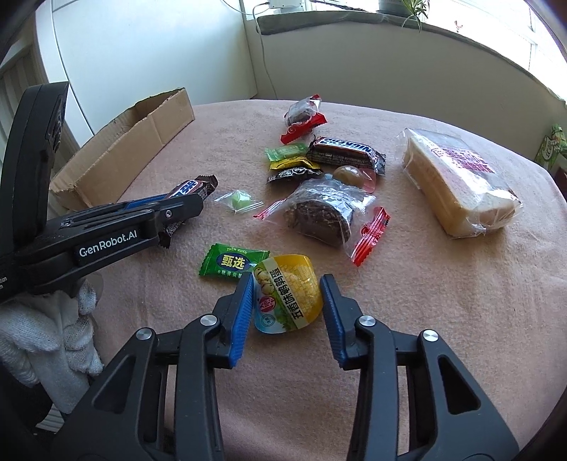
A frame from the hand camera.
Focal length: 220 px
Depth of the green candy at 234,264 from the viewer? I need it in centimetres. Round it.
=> 14 centimetres
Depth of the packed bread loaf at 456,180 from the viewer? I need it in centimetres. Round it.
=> 12 centimetres
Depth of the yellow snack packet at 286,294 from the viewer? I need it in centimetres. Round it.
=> 11 centimetres
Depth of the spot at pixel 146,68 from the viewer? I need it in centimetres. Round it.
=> 32 centimetres
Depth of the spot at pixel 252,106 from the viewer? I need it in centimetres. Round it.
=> 31 centimetres
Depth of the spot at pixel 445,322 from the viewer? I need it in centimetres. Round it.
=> 9 centimetres
